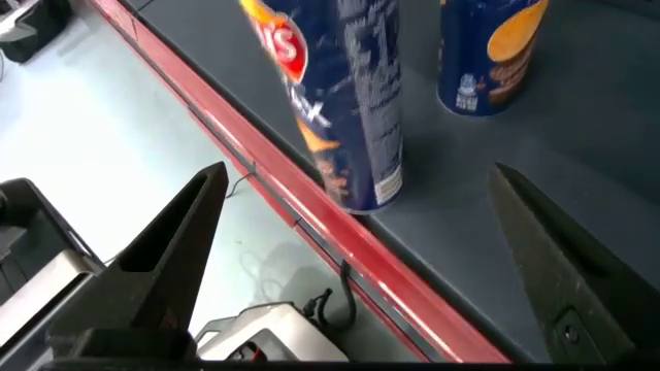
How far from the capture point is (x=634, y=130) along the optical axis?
0.244 meters

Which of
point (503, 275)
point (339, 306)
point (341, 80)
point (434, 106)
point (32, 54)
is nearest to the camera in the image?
point (341, 80)

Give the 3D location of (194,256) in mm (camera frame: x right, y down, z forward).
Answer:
(-38, 20, 96)

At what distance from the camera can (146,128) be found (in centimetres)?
166.1

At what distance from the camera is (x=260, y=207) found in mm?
1328

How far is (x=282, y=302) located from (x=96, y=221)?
1087mm

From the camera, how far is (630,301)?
0.069 m

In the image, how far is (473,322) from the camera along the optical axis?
22.2 cm

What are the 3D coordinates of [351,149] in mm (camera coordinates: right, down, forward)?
(12, -20, 185)

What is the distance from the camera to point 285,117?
33.4 cm

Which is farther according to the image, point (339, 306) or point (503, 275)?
point (339, 306)

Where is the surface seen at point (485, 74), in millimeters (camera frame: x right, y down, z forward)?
(106, -77, 230)

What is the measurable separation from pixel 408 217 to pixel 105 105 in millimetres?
2057

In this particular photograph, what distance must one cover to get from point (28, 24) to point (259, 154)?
2812mm

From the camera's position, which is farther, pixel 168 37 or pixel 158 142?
pixel 158 142

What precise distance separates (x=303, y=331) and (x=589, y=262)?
900mm

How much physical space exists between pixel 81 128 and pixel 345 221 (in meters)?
2.046

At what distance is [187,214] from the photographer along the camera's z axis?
0.095 m

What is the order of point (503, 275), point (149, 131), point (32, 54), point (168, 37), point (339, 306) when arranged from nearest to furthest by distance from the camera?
1. point (503, 275)
2. point (168, 37)
3. point (339, 306)
4. point (149, 131)
5. point (32, 54)

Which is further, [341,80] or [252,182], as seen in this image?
[252,182]

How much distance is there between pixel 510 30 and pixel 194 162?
1.473 meters

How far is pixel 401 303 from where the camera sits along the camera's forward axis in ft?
0.860

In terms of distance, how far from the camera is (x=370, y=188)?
224mm
